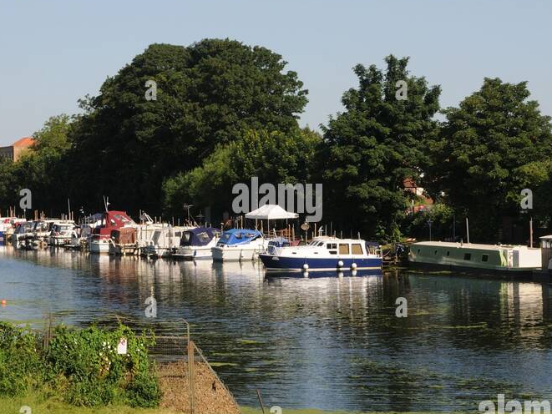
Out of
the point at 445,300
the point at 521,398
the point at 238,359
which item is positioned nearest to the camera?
the point at 521,398

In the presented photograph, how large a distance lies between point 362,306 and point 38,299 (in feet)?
70.5

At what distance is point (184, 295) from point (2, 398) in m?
45.5

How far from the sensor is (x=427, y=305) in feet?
217

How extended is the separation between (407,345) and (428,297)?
22.4 metres

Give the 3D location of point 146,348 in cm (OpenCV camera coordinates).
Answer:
(-381, 417, 3064)

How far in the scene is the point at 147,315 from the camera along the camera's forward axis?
193ft

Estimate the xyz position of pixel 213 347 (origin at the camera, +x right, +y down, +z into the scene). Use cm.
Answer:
(-287, 645, 4764)

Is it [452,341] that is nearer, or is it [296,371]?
[296,371]

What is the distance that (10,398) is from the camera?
27.8m

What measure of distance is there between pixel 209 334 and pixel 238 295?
68.8 ft

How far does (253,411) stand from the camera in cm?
3356

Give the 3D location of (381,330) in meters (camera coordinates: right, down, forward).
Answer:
(5.53, 6.47, 54.63)

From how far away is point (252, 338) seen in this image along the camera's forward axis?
5092 centimetres

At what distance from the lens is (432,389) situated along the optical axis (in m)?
38.2

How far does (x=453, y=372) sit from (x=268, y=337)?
12101 mm

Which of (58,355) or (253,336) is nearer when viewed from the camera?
(58,355)

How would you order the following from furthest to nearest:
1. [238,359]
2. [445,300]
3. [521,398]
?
[445,300], [238,359], [521,398]

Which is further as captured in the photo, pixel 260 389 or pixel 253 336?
pixel 253 336

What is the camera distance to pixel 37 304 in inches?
2588

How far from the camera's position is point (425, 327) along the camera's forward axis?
55.5 metres

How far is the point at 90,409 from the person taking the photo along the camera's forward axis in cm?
2754

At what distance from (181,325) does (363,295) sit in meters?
22.3
